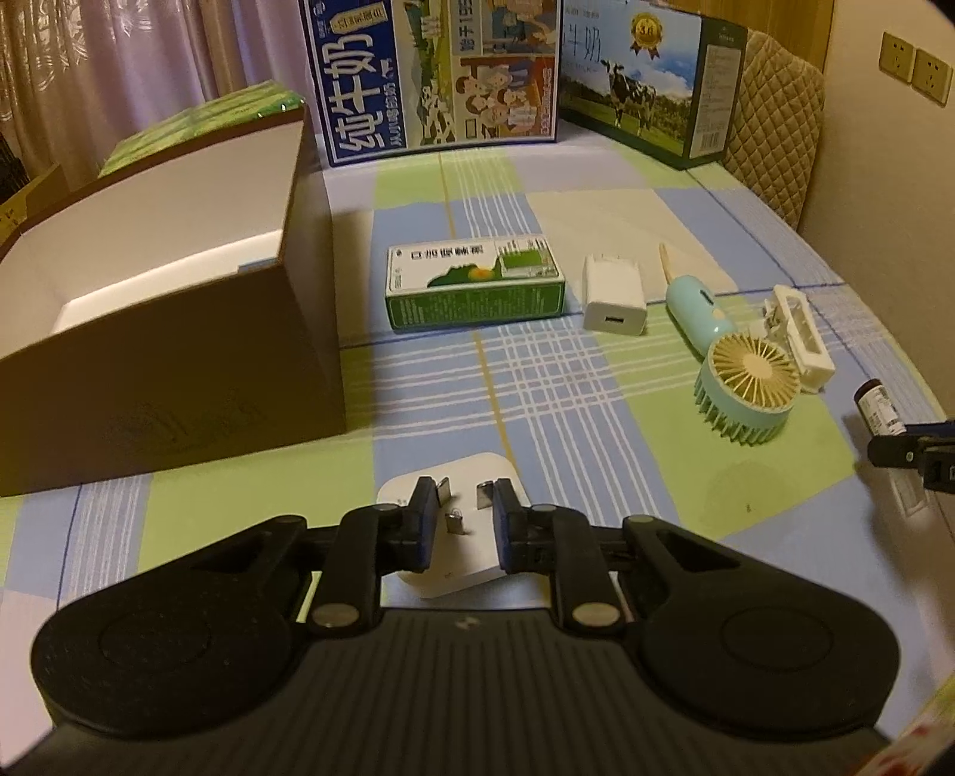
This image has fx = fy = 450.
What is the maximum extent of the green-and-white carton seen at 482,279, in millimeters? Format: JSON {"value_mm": 113}
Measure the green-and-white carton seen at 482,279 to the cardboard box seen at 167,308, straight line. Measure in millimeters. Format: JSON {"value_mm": 186}
